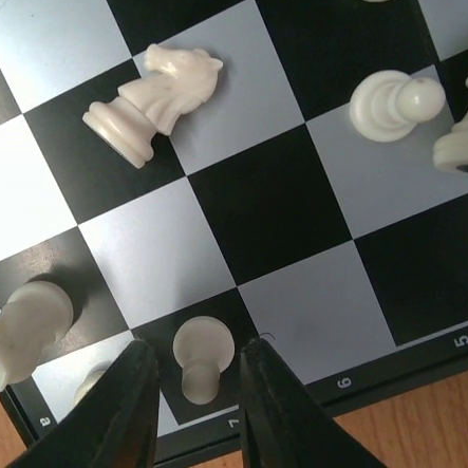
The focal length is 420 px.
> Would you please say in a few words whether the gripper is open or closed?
It is open.
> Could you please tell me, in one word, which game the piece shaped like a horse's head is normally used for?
Chess
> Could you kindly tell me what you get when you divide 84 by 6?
Dividing 84 by 6 gives 14.
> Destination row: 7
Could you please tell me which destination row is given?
Row 7
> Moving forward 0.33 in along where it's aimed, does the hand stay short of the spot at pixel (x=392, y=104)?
yes
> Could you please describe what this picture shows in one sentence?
A dark gripper is positioned around a white pawn on a black and grey chessboard, with a white knight lying on its side and other white pieces nearby.
